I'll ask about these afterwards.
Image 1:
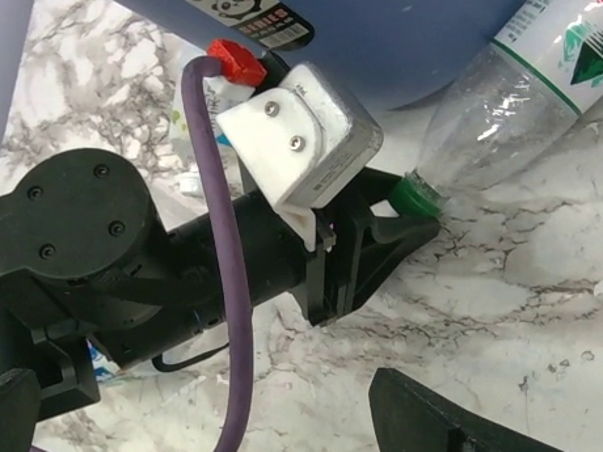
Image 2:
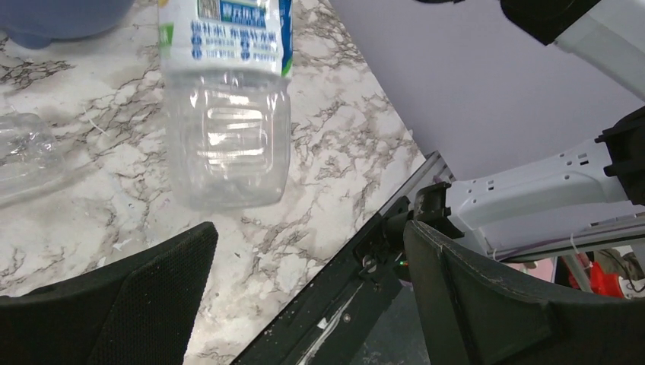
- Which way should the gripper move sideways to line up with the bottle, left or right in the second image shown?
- left
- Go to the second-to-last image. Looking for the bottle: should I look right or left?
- right
